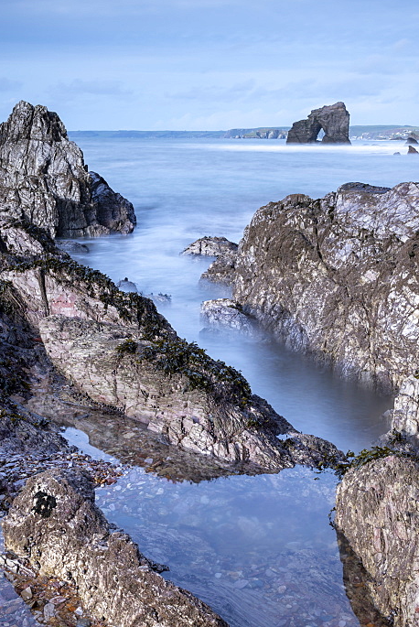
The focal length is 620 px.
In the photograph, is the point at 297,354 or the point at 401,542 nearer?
the point at 401,542

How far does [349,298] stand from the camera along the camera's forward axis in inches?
750

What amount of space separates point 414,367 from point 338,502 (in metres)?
8.11

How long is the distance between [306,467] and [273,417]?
2.02m

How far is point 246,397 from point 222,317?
1067cm

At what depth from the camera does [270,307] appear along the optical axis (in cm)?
2189

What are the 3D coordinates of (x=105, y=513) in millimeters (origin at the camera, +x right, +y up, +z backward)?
(-1503, -2895, -8697)

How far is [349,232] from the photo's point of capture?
20277mm

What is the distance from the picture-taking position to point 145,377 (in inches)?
476

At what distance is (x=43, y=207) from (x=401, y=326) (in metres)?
28.7

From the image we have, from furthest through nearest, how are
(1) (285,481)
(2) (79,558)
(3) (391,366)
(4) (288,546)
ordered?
1. (3) (391,366)
2. (1) (285,481)
3. (4) (288,546)
4. (2) (79,558)

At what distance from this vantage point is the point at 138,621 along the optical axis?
6298 millimetres

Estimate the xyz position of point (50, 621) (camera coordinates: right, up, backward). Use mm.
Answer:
(-1743, -3377, -6503)

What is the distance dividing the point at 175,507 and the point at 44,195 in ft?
113

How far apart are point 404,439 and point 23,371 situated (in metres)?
8.06

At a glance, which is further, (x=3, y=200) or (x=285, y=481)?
(x=3, y=200)

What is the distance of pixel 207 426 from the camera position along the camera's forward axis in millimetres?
11087

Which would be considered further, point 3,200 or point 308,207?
point 3,200

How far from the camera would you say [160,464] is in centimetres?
1020

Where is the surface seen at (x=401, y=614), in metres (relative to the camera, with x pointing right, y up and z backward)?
(2.18, -3.41, -6.71)

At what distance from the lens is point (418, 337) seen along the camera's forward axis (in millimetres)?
16486

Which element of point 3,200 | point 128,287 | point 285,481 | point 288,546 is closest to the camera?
point 288,546

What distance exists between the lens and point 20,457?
32.8ft
